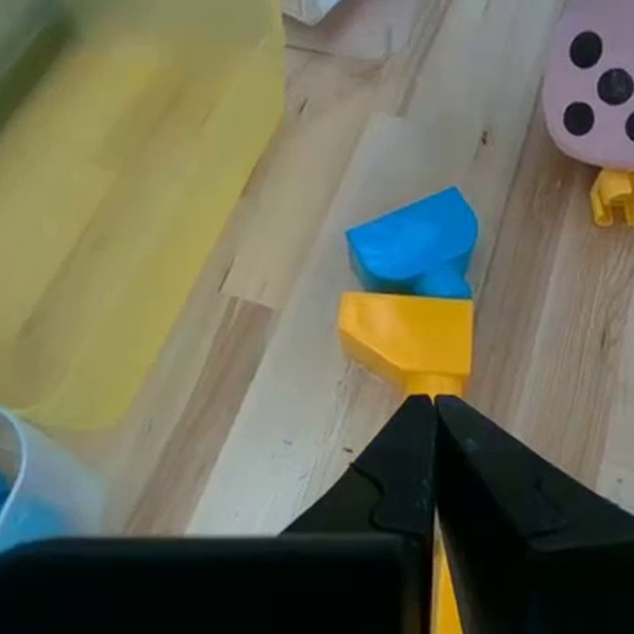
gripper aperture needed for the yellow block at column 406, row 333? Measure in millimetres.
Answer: Around 43 millimetres, I'd say.
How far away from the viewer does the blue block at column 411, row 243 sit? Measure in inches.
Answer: It's roughly 11.3 inches from the lens.
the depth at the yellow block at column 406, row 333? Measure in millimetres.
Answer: 266 millimetres.
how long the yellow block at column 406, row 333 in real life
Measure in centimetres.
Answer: Around 6.2 centimetres, longest side.
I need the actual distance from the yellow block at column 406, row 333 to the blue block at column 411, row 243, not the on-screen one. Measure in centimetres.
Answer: About 5.0 centimetres apart.
